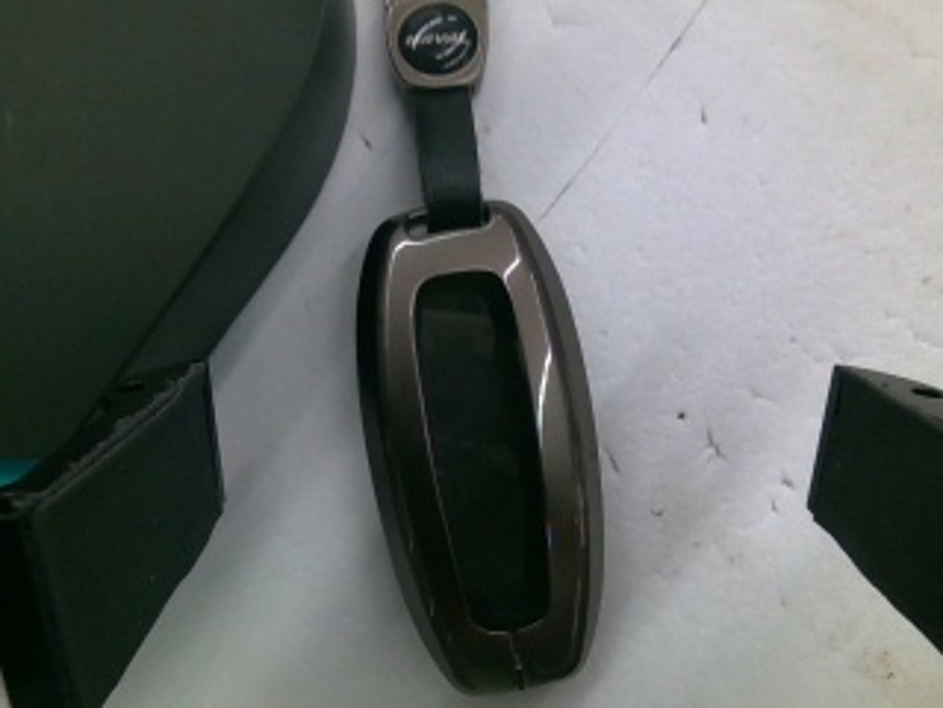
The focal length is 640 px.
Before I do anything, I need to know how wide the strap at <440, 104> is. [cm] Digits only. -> 1
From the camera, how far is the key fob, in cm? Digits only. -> 11
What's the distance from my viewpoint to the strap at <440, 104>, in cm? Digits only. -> 13
